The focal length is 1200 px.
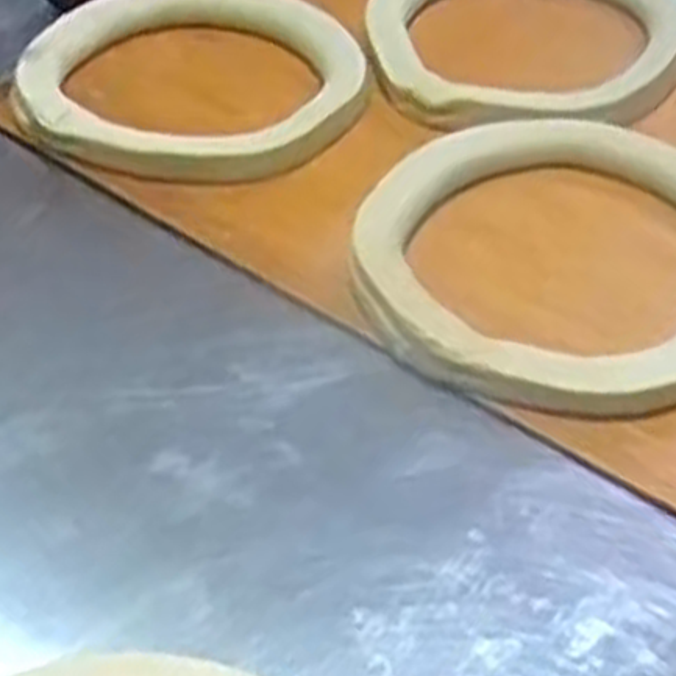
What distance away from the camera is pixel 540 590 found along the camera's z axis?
1.714ft

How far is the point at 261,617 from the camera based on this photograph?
20.84 inches

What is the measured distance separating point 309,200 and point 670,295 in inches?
9.22

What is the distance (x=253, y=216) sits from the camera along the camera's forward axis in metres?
0.741

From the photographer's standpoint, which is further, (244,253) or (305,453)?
(244,253)

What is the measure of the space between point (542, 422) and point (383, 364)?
9.2 centimetres

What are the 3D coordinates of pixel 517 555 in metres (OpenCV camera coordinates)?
(0.082, 0.099, 0.538)

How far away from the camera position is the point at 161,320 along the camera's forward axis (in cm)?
68.1

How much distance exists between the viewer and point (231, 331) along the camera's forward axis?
0.667 m

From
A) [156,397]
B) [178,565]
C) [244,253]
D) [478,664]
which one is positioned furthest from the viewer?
[244,253]

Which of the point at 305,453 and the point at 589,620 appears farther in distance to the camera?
the point at 305,453

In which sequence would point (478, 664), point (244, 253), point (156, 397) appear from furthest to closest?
point (244, 253) > point (156, 397) > point (478, 664)

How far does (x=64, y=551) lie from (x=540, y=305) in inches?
11.49

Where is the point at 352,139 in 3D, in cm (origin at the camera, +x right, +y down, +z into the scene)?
(1.0, -13.1, 79.9)

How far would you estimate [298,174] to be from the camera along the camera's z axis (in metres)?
0.768

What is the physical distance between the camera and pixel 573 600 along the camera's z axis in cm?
51.9

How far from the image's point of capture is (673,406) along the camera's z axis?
59.2 cm

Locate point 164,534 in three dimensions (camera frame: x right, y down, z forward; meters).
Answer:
(-0.082, 0.093, 0.569)

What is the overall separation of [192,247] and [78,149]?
0.112 m

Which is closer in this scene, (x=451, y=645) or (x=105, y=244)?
(x=451, y=645)

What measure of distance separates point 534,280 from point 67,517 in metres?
0.292

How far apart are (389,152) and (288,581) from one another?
13.58 inches

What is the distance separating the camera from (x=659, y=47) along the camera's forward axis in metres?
0.831
